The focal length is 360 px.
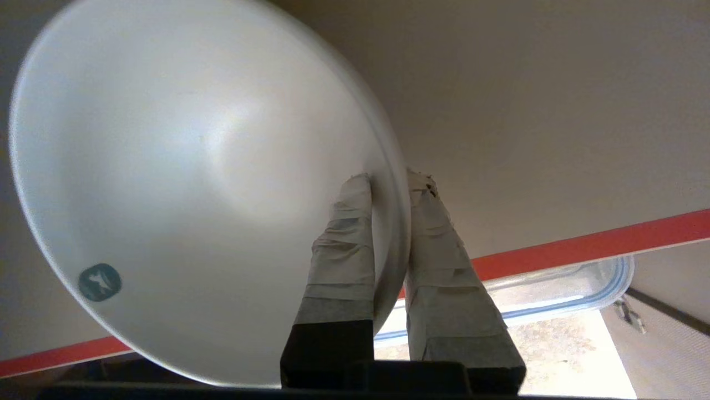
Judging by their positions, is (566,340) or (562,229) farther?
(566,340)

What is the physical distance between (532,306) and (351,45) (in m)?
0.269

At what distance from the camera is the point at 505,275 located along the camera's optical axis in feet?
0.438

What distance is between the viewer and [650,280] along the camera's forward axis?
31.5 cm

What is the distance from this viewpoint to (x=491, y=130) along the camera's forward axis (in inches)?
5.40

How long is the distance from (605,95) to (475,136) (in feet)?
0.151

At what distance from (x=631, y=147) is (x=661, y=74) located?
0.026m

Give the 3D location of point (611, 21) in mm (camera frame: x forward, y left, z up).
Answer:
(126, -91, 64)

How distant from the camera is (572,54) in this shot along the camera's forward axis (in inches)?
5.09

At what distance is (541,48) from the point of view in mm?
132

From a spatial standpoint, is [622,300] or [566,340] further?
[566,340]

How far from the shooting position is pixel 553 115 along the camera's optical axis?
0.131m

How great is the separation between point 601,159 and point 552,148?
1.6cm

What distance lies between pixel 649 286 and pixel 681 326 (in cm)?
4.1

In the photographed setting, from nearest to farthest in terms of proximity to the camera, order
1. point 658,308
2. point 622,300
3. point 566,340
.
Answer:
point 658,308 → point 622,300 → point 566,340

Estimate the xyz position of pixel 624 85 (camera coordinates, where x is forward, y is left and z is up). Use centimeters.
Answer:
(12.4, -9.4, 4.1)

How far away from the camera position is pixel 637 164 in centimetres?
12.3

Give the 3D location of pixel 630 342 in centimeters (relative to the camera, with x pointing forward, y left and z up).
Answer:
(41.9, -32.5, -16.5)

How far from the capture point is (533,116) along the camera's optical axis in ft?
0.436

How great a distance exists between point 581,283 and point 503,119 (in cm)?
22.8

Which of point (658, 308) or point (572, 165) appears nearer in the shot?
point (572, 165)

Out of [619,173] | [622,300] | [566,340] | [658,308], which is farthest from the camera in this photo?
[566,340]

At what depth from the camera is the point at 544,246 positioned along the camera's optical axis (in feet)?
0.429
